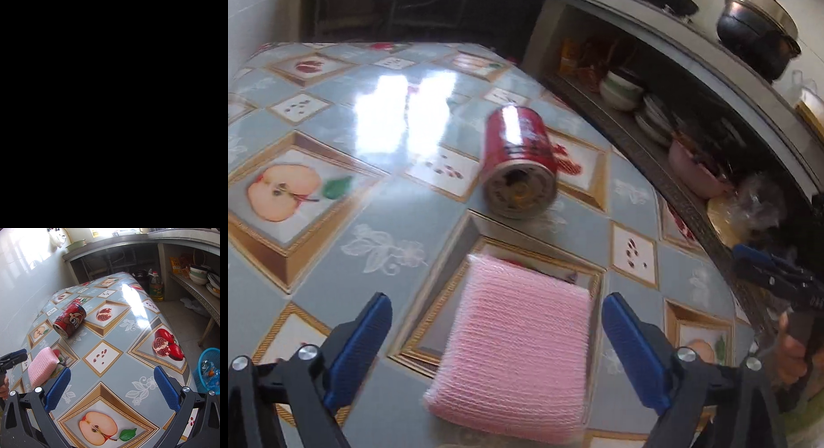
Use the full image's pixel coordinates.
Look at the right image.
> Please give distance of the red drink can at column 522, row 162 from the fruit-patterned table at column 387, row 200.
about 110 mm
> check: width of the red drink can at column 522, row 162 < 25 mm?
no
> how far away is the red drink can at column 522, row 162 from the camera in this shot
about 192 mm
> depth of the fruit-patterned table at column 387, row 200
about 210 mm
